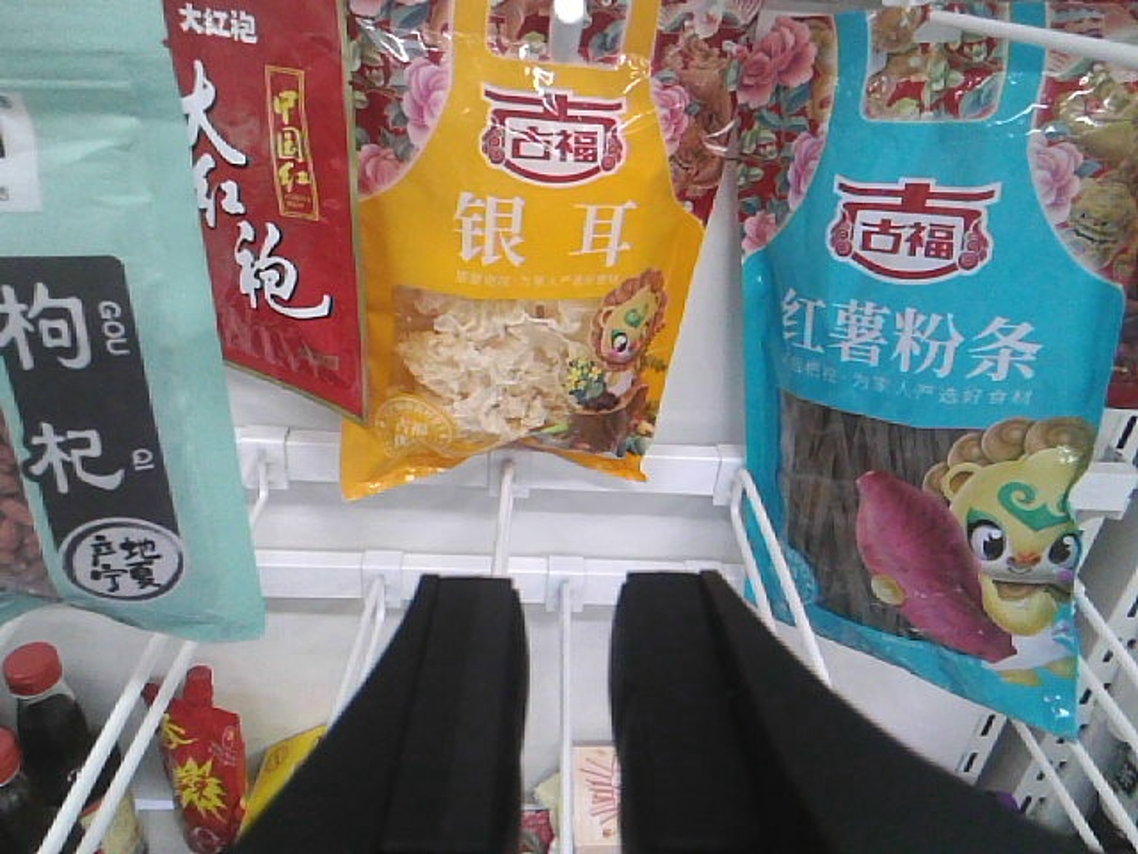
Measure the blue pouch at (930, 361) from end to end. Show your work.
Actual size: about 33.2 cm
Opposite edges: (930, 47), (930, 680)
Size in pixels = 680 - 47 = 633 px
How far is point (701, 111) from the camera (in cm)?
42.0
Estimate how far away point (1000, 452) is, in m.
0.422
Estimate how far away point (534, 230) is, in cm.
40.9
